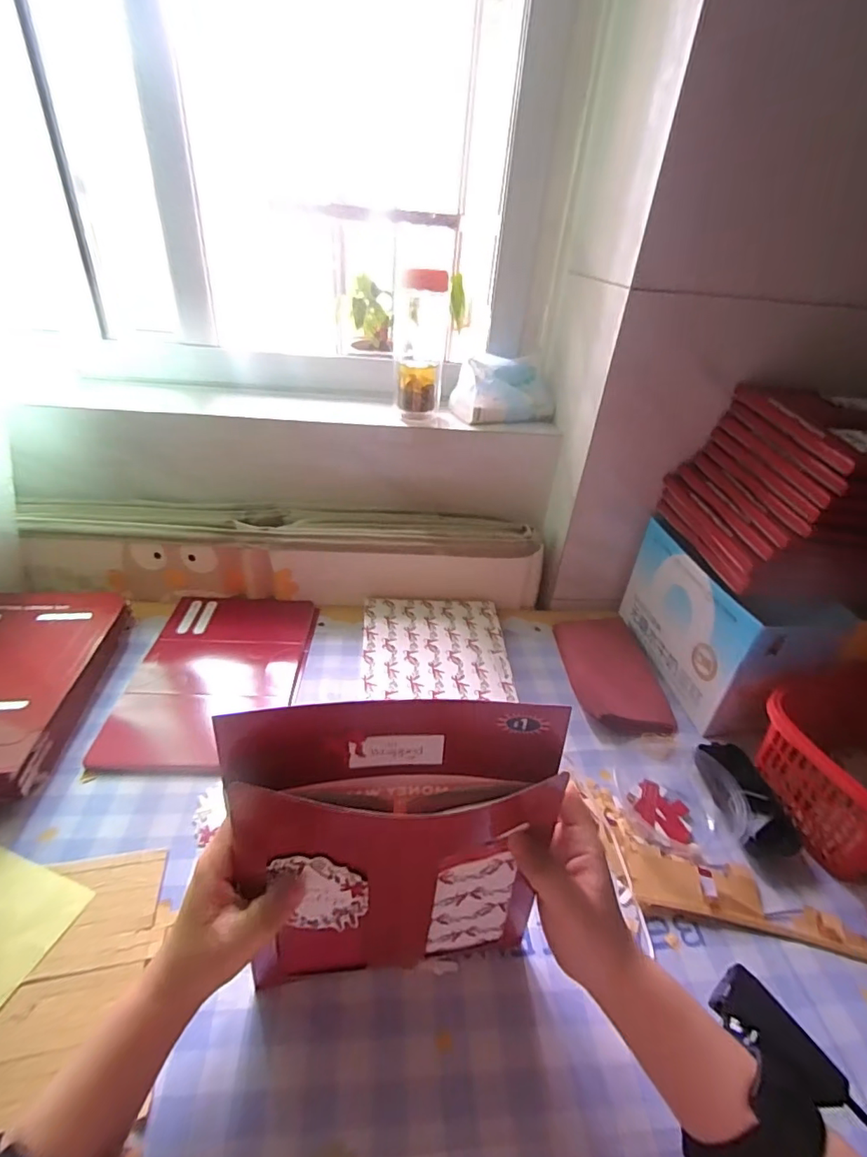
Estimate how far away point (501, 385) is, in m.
0.711
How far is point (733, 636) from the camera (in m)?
0.570
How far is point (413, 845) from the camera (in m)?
0.302
